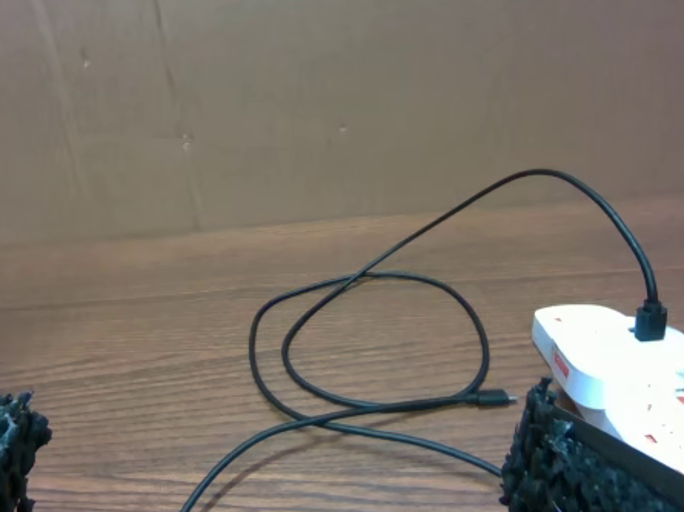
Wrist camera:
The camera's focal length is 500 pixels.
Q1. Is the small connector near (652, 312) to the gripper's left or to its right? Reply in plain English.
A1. To center on the small connector near (652, 312), the arm must translate right.

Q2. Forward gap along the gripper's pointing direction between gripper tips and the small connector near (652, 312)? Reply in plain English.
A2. Along the tool axis, the small connector near (652, 312) sits beyond the tool tip by 16.2 centimeters.

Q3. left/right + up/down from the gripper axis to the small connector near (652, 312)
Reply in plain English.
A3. The alignment correction needed for the small connector near (652, 312) in the gripper's own frame is 20.7 centimeters right and 7.9 centimeters down.

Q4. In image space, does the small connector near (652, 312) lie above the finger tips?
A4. Yes.

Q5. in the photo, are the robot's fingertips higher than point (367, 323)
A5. No.

